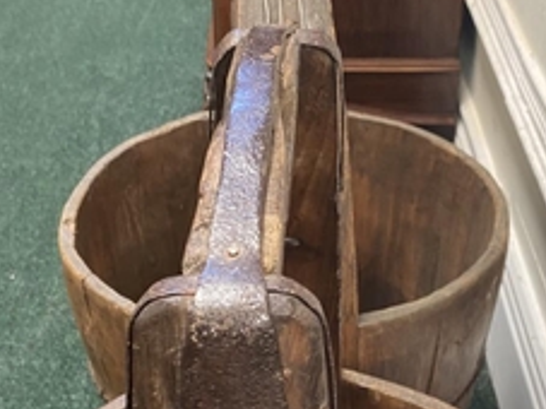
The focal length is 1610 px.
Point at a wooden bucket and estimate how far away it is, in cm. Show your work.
Pixel: (390, 227)
Edges: (58, 232), (501, 261)
Apparent size = √((501 - 58)² + (261 - 232)²) = 444 px
Actual size ≈ 30.0 cm
Depth = focal length × actual size / apparent size = 1610 × 30.0 / 444 = 108.8 cm
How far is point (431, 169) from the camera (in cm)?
110.1
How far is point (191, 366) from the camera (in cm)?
59.8
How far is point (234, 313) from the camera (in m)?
0.595
